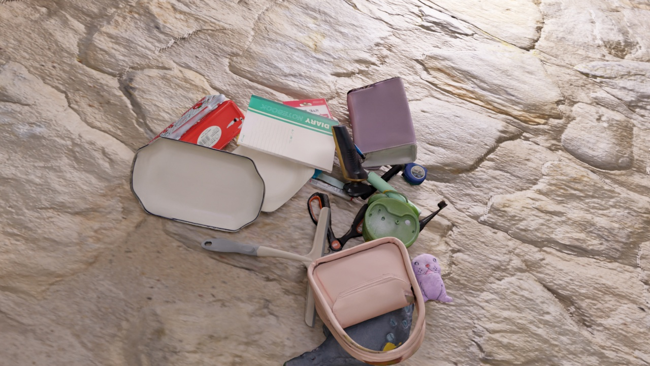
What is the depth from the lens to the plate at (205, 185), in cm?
93.3
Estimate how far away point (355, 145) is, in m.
1.062
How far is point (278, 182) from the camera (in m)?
0.990
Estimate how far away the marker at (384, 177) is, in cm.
107.5
